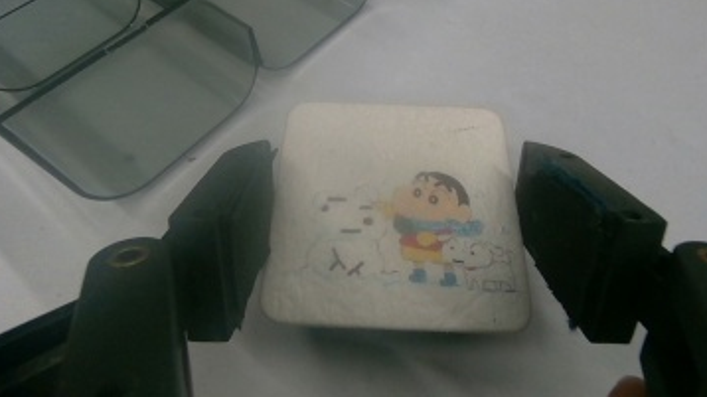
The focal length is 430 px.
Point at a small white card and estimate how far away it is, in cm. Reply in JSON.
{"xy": [397, 255], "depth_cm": 8.4}
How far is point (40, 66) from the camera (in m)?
0.15
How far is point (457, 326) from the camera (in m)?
0.08
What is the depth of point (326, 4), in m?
0.16
